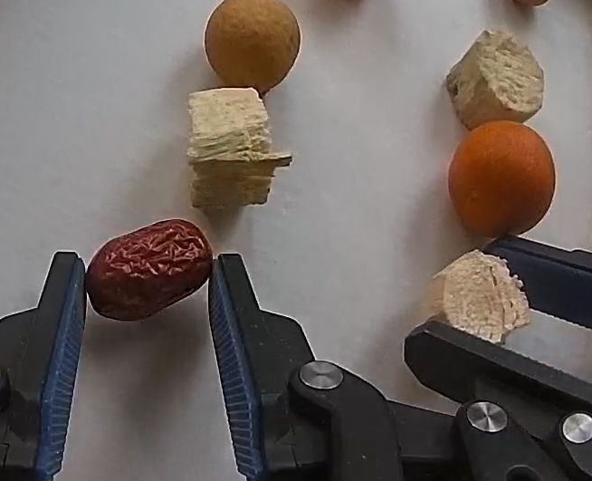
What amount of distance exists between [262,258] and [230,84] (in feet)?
0.152

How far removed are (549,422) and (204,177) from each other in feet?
0.298

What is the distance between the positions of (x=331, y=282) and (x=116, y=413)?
2.50 inches

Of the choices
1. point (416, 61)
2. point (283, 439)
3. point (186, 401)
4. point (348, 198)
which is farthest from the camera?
point (416, 61)

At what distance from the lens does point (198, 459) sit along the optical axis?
0.128 meters

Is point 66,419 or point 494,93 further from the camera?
point 494,93

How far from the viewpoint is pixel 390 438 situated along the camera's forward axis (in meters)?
0.076

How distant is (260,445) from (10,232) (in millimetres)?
86

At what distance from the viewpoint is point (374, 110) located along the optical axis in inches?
6.52

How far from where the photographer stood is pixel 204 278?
4.73 inches

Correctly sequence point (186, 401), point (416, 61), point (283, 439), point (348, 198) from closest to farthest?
point (283, 439) → point (186, 401) → point (348, 198) → point (416, 61)

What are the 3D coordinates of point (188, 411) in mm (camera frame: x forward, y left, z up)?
(130, 24, -42)

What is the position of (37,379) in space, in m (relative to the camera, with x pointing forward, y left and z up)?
(0.077, 0.038, -0.023)

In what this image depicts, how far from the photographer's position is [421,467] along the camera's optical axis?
0.078m

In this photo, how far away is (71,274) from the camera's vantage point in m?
0.105

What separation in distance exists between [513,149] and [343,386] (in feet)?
0.290

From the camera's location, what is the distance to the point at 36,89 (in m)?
0.135

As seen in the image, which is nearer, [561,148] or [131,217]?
[131,217]

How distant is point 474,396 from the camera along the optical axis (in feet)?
0.375

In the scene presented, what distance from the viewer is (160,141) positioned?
14.2cm

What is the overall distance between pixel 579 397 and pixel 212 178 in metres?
0.092

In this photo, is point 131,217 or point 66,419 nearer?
point 66,419

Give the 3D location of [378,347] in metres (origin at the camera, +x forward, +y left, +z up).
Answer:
(0.148, -0.023, -0.029)
